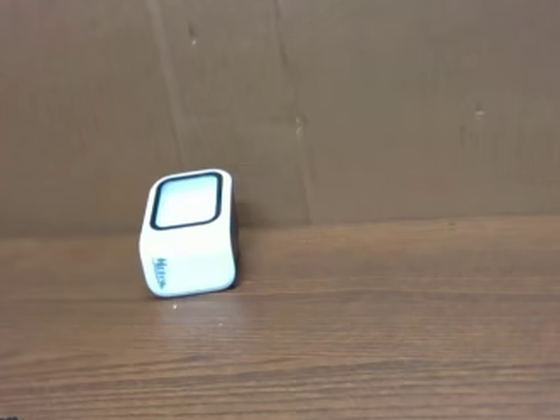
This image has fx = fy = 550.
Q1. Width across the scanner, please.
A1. Approximately 9.3 cm

